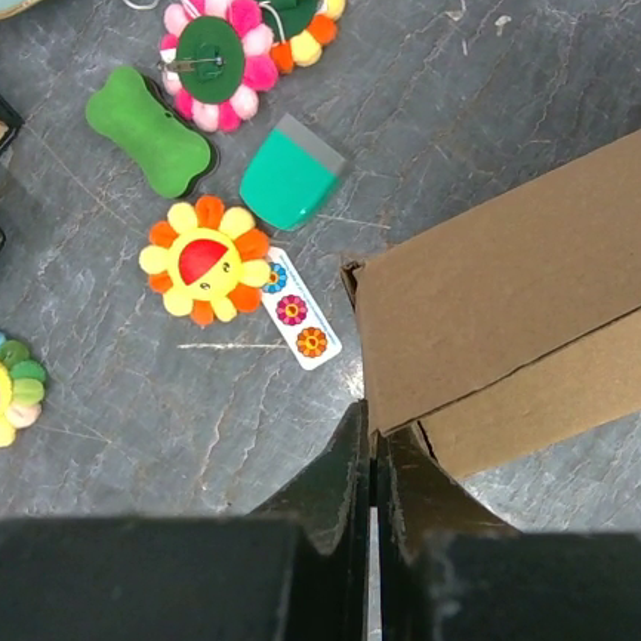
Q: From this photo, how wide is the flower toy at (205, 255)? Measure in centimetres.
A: Probably around 6.5 cm.
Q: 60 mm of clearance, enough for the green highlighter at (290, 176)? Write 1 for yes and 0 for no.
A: 1
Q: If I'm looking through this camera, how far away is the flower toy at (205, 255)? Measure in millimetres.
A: Roughly 313 mm.
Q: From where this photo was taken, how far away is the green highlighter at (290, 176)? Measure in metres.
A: Its depth is about 0.303 m.
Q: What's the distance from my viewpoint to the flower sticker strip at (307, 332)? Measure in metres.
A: It's about 0.331 m away.
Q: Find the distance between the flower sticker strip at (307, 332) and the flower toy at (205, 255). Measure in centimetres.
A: Around 7.0 cm.
